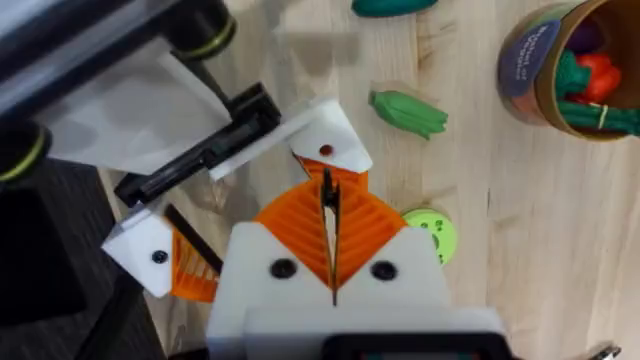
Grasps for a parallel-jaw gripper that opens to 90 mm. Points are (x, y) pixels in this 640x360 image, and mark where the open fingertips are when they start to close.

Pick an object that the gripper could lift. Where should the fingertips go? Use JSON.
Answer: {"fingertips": [[395, 136], [417, 88]]}

